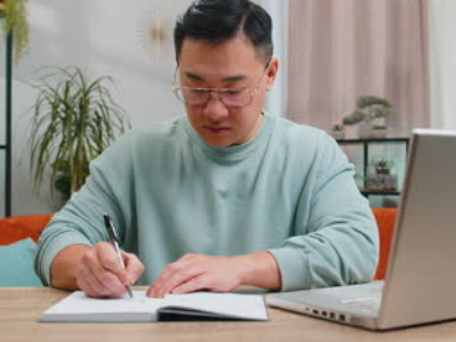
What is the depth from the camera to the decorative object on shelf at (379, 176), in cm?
359.2
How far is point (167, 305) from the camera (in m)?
1.00
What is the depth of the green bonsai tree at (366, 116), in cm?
372.5
